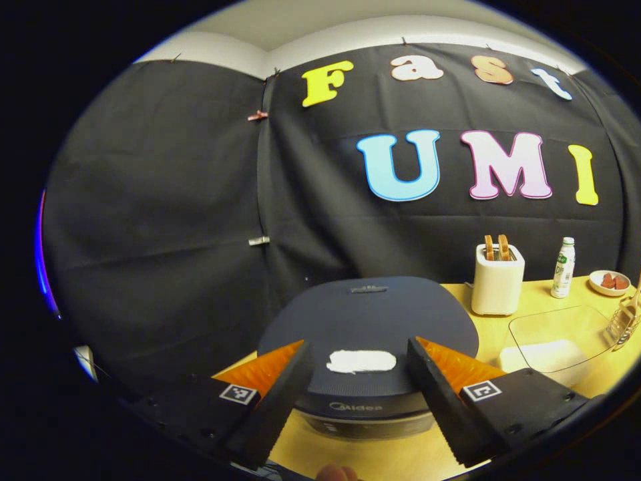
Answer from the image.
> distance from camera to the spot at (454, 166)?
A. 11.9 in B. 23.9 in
B
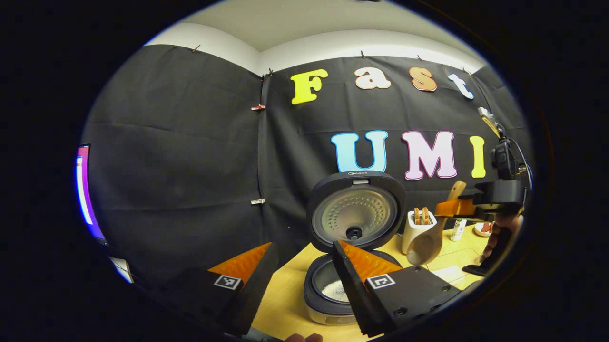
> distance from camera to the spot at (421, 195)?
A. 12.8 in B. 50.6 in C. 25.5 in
C
